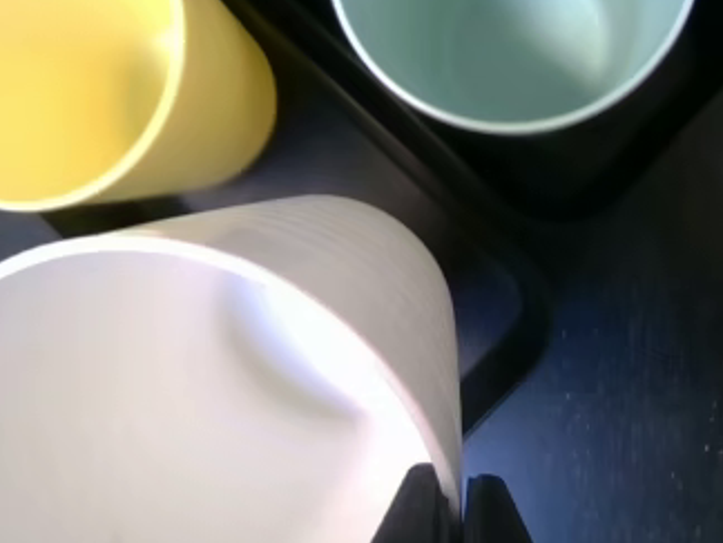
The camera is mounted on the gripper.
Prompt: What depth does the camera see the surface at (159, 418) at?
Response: The camera is 13.6 centimetres from the surface at (159, 418).

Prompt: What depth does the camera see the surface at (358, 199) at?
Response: The camera is 23.9 centimetres from the surface at (358, 199).

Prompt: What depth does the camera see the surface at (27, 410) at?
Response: The camera is 11.5 centimetres from the surface at (27, 410).

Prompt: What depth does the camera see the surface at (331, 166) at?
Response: The camera is 24.2 centimetres from the surface at (331, 166).

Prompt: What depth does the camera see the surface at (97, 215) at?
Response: The camera is 26.0 centimetres from the surface at (97, 215).

